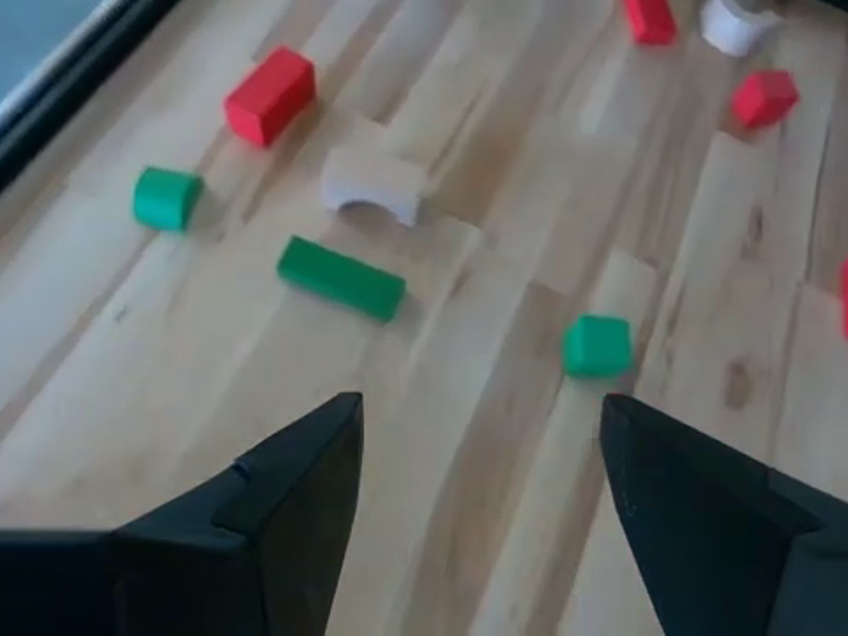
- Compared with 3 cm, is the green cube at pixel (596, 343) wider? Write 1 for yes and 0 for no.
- 1
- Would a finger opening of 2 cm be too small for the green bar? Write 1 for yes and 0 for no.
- 1
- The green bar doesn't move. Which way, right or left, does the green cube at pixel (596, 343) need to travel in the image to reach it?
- left
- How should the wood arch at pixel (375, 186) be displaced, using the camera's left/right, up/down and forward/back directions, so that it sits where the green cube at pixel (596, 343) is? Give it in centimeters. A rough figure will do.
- right: 13 cm, down: 10 cm, back: 2 cm
